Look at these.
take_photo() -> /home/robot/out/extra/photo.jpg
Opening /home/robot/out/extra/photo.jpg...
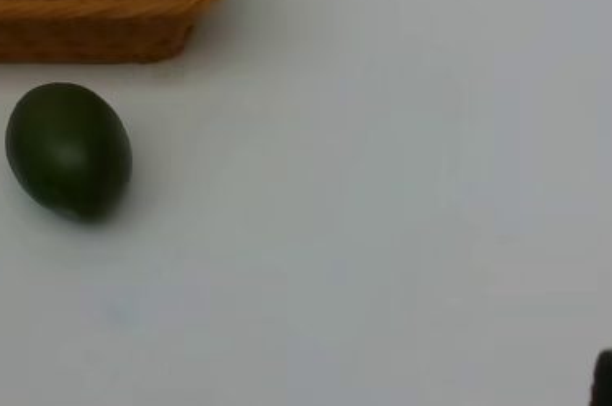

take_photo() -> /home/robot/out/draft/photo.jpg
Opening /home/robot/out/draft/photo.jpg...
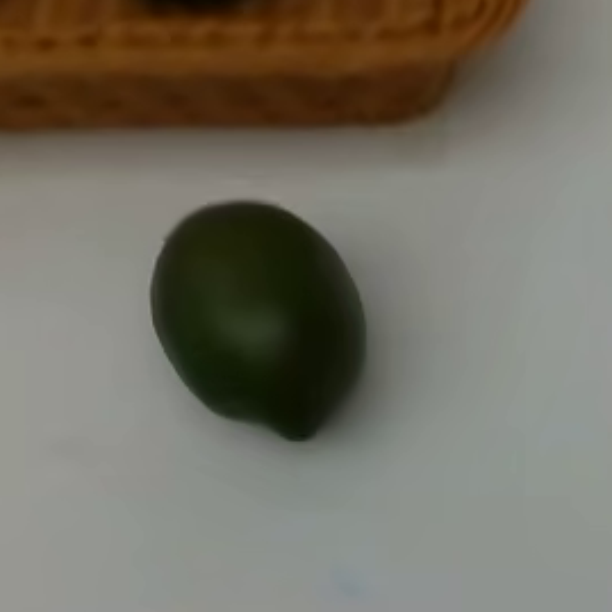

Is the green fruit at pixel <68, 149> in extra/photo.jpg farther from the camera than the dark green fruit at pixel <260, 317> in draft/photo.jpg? yes
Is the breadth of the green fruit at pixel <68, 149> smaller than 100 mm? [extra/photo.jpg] yes
